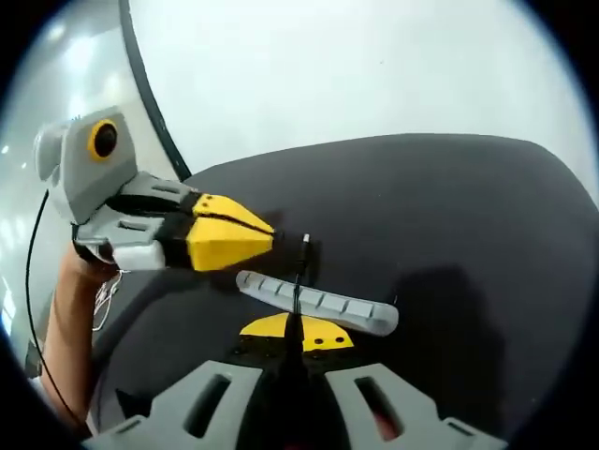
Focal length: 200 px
depth at the rack @ column 316, row 303 ... 0.119m
the dark table @ column 468, row 216 distance from lens ... 0.134m
point column 432, row 228 distance from lens ... 0.143m
point column 240, row 259 z distance from camera ... 0.114m
3D dist point column 401, row 272 to the dark table @ column 468, row 216 ... 0.095m
range to point column 398, row 318 ... 0.096m
